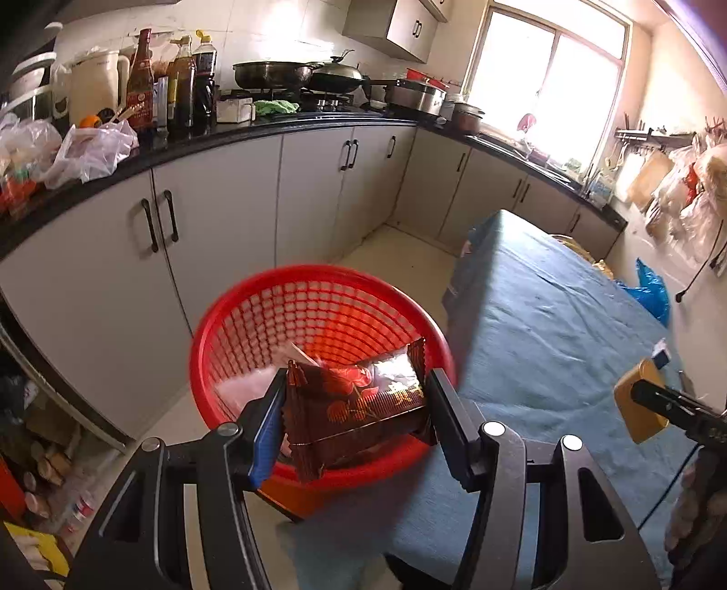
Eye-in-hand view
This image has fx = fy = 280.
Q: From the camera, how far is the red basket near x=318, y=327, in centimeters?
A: 30.6
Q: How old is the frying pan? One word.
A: Unknown
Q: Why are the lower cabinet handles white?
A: The lower cabinet handles are actually black, not white.
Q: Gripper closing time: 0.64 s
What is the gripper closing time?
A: The gripper closing time is 0.64 s.
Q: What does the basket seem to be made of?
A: It seems to be made of plastic.
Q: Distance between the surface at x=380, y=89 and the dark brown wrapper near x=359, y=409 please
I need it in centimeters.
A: 202.4
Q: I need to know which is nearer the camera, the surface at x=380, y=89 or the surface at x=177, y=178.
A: surface at x=177, y=178
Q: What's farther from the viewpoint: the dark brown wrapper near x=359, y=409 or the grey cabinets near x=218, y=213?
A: grey cabinets
